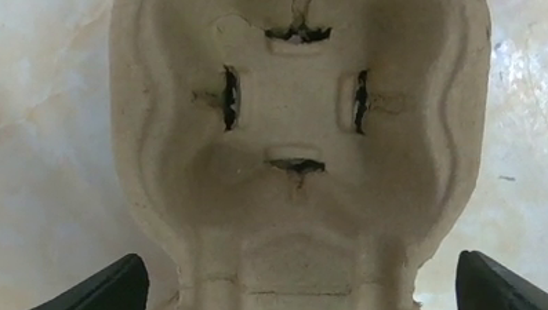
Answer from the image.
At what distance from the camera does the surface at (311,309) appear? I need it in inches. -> 6.0 in, roughly.
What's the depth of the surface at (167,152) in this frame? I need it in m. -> 0.165 m from the camera.
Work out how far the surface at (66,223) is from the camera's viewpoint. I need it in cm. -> Depth: 25.8 cm.
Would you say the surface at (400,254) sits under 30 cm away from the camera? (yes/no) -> Yes.
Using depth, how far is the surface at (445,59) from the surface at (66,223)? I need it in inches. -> Close to 7.2 in.
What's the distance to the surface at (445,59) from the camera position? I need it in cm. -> It's about 13.9 cm away.
